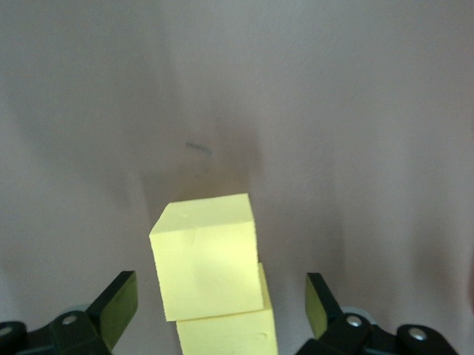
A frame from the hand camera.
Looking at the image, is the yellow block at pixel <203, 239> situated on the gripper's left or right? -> Left
